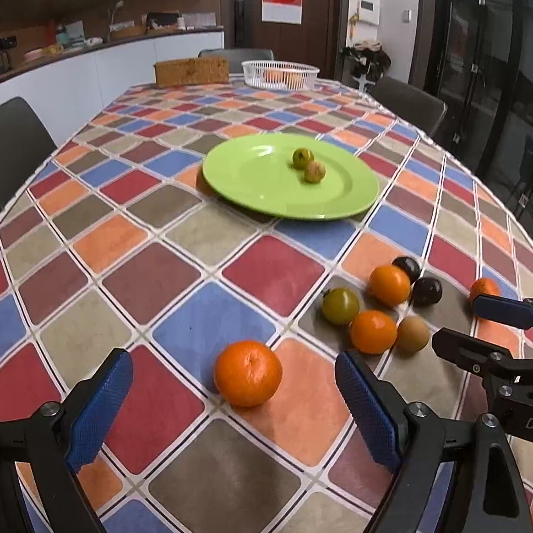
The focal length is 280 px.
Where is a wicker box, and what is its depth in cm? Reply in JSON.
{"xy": [197, 70], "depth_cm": 76.1}
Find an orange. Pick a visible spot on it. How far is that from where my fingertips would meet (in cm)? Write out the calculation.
Where the fingertips would meet: pixel (233, 349), depth ≈ 13.1 cm
Orange: pixel (248, 372), depth ≈ 14.7 cm
Ahead = object depth - fingertip depth = 14.7 - 13.1 = 1.6 cm
Right of the fingertips ≈ 0.8 cm
Down from the fingertips ≈ 1.8 cm
Distance = sqrt(ahead^2 + right^2 + down^2) = sqrt(1.6^2 + 0.8^2 + 1.8^2) = 2.5 cm
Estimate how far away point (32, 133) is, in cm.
77.1
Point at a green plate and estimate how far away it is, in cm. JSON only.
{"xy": [251, 170], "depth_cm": 34.3}
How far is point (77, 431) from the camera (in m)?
0.063
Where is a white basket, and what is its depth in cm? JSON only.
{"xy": [261, 74], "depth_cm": 71.2}
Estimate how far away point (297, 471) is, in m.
0.134
